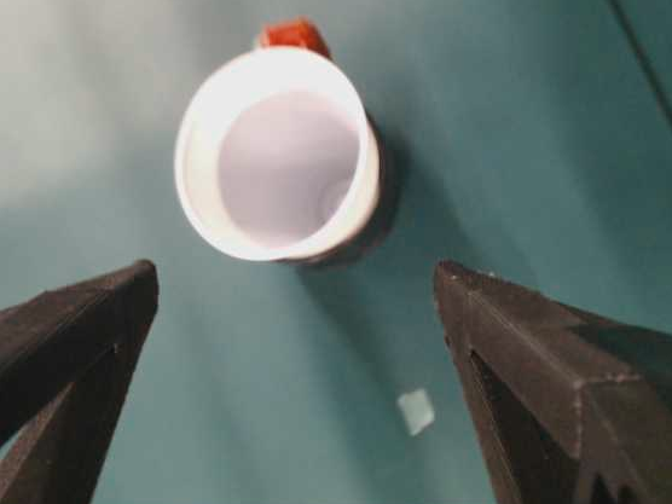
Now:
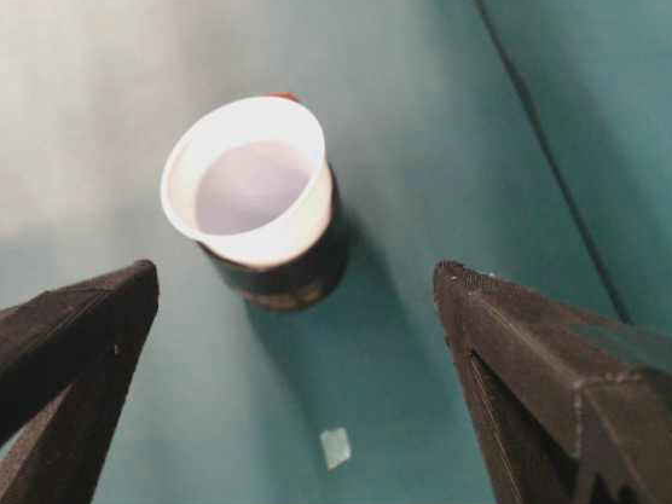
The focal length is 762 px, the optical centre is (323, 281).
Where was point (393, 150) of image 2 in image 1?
[434, 45]
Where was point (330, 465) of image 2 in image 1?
[413, 430]
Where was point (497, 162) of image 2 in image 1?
[562, 46]
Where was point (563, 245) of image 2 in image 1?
[650, 148]
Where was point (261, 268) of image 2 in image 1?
[312, 255]
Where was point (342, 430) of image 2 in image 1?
[422, 392]
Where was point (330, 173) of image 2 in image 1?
[376, 134]
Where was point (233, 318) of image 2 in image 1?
[283, 278]
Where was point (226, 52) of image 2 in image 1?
out of view
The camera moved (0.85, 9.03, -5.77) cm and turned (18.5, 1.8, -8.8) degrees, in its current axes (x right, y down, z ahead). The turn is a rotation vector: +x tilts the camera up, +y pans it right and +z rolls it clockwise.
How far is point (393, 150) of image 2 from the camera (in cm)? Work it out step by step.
Match in image 1: (434, 45)
Lens distortion: small
Corrected for the turn = (434, 45) rotated by (-18.5, -1.8, 8.8) degrees = (420, 315)
Disparity in y = 315 − 150 = 165 px
Pixels from centre = 315 − 281 = 34 px
Depth = (focal length × move down − pixels from centre × move ahead) / disparity = (762 × 9.03 − 34 × (-5.77)) / 165 = (6880.86 − (-196.18)) / 165 = 7077.04 / 165 = 42.9 cm
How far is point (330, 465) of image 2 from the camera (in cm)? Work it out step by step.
Match in image 1: (413, 430)
Lens distortion: small
Corrected for the turn = (413, 430) rotated by (-18.5, -1.8, 8.8) degrees = (351, 724)
Disparity in y = 724 − 465 = 259 px
Pixels from centre = 724 − 281 = 443 px
Depth = (focal length × move down − pixels from centre × move ahead) / disparity = (762 × 9.03 − 443 × (-5.77)) / 259 = (6880.86 − (-2556.11)) / 259 = 9436.97 / 259 = 36.4 cm
